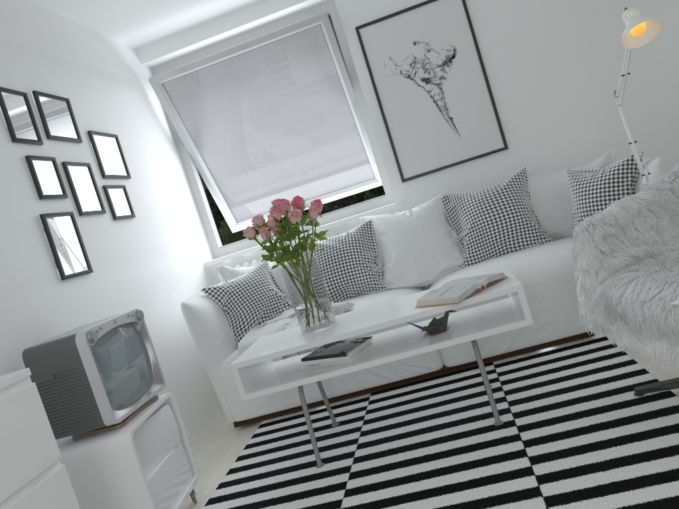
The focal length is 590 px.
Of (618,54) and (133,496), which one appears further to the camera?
(618,54)

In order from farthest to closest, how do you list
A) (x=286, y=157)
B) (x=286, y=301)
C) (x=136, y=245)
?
1. (x=286, y=157)
2. (x=286, y=301)
3. (x=136, y=245)

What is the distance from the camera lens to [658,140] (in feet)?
12.2

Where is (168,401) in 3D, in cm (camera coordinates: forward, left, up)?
(247, 72, -62)

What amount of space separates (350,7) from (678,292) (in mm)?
2938

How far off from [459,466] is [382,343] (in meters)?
0.66

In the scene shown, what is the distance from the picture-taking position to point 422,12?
383 cm

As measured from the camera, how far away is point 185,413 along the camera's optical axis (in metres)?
3.33

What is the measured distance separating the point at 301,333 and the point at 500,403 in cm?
91

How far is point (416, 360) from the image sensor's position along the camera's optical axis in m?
3.01

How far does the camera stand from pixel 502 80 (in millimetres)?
3811

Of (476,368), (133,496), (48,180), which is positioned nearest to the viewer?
(133,496)

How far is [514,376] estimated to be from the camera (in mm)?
2735

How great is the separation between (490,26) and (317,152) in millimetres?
1464

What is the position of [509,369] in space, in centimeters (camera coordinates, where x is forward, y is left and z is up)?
(285, -82, -56)

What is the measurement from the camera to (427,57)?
12.6 feet

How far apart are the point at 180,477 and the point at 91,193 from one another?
1.53 meters

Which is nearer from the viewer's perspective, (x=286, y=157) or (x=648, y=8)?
(x=648, y=8)

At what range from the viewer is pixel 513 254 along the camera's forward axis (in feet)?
10.5

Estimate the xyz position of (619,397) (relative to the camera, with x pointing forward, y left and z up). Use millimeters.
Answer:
(2199, -1048, -534)

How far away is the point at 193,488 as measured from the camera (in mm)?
2406

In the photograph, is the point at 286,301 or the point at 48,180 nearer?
the point at 48,180

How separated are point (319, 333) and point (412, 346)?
1.33 feet
